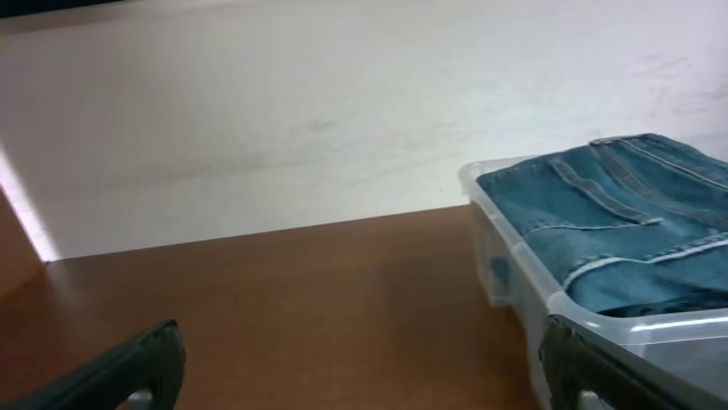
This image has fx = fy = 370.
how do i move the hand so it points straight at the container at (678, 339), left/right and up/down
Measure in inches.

5.9 inches to the right / 2.5 inches down

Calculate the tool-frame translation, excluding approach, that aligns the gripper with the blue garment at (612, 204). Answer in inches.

7.9 inches to the right / 2.3 inches down

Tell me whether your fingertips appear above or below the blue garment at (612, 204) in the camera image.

below

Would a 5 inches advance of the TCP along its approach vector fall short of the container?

nope

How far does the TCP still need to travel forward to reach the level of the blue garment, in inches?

7.7 inches

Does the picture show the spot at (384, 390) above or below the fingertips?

below

